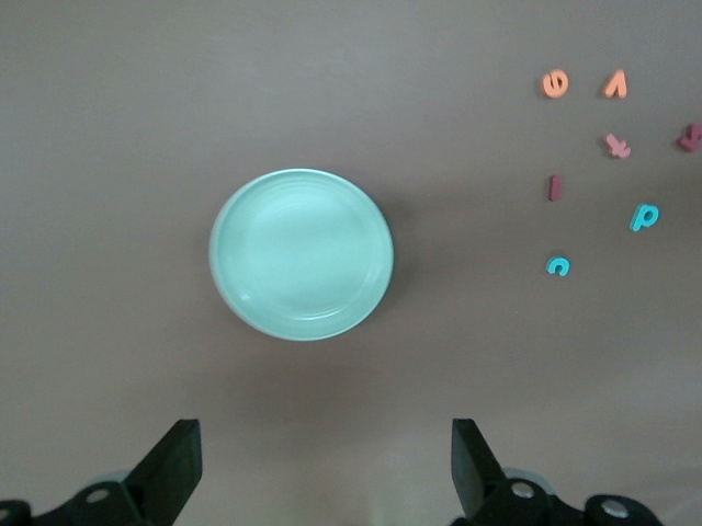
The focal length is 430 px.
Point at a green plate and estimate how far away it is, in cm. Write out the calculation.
Position in the image: (301, 241)
Edges: (210, 254), (392, 254)
Size in the image = 392 - 210 = 182 px
Actual size ~ 19.9 cm
Distance from the camera = focal length * actual size / size in the image = 430 * 19.9 / 182 = 47.0 cm
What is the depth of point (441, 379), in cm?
54.7
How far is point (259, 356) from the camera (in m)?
0.527
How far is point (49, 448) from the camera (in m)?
0.555
